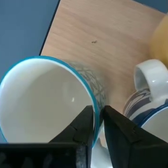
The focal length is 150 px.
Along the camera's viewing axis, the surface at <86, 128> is 0.07 m out.
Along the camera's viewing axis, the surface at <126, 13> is 0.19 m out.
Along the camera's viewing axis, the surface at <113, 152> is 0.08 m out.
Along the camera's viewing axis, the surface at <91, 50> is 0.20 m out.
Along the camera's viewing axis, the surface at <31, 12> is 0.25 m out.
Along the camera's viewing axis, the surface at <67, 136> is 0.06 m out.
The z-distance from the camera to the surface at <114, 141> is 0.08 m.
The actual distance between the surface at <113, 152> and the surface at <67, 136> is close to 0.04 m.
